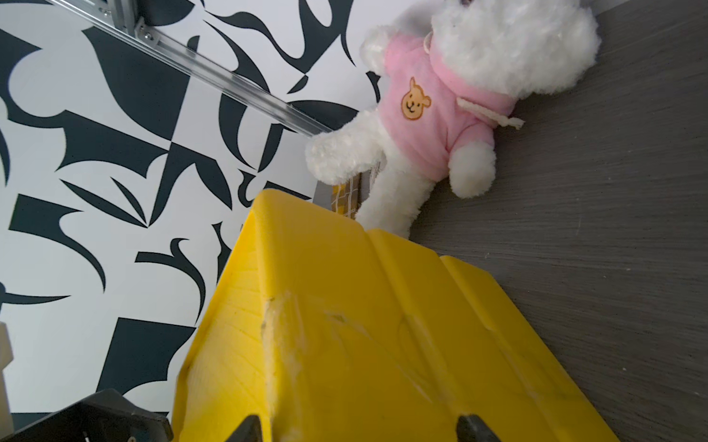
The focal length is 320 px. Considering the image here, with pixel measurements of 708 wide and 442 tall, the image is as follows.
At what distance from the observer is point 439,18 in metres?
0.289

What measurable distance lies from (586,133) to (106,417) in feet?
1.390

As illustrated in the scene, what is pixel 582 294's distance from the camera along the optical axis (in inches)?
8.98

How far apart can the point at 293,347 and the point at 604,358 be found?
8.73 inches

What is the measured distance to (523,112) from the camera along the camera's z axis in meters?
0.321

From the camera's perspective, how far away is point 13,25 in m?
0.540

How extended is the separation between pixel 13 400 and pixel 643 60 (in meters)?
0.914

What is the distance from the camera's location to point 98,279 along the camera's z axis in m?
0.582

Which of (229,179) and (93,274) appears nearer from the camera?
(93,274)

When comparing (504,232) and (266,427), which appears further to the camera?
(504,232)

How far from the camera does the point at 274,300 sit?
4.75 inches

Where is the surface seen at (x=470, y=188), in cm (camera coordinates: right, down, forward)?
(11.2, -2.8, 30.4)

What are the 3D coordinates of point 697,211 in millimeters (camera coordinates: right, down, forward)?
(215, -5, 191)

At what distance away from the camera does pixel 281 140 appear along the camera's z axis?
2.490ft

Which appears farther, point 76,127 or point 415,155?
point 76,127

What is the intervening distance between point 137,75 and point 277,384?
2.304 ft

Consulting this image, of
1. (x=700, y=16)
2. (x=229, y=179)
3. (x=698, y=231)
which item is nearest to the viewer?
(x=698, y=231)

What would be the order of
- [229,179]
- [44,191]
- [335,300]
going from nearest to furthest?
[335,300] → [44,191] → [229,179]

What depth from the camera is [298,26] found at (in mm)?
497

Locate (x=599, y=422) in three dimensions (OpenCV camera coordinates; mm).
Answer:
(155, 119, 185)

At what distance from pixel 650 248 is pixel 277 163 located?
67.9 centimetres

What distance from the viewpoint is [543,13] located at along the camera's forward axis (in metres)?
0.251

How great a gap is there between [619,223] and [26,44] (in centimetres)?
81.8
